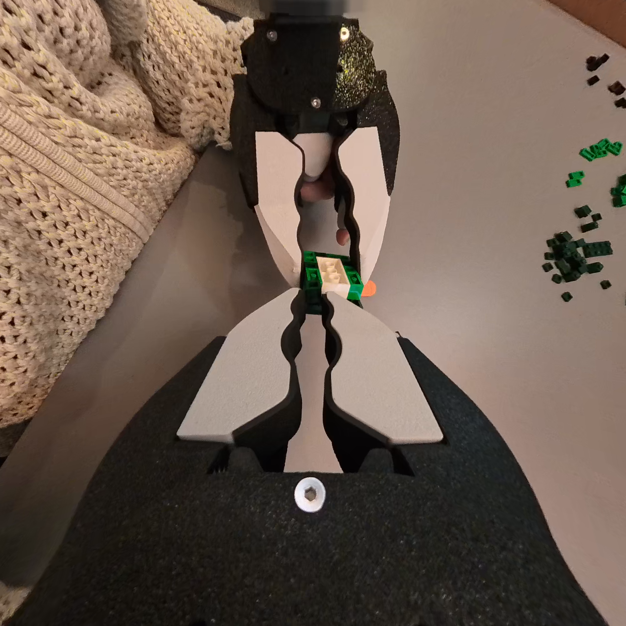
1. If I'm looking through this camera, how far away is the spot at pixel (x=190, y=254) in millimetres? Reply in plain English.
Looking through the camera, the spot at pixel (x=190, y=254) is about 236 millimeters away.
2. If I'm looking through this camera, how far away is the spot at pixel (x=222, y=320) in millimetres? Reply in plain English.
Looking through the camera, the spot at pixel (x=222, y=320) is about 233 millimeters away.
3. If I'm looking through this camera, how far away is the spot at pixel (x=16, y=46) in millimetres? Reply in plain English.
Looking through the camera, the spot at pixel (x=16, y=46) is about 113 millimeters away.
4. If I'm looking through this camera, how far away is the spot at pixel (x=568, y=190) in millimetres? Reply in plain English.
Looking through the camera, the spot at pixel (x=568, y=190) is about 296 millimeters away.
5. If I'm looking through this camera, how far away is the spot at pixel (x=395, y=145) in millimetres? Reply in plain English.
Looking through the camera, the spot at pixel (x=395, y=145) is about 157 millimeters away.
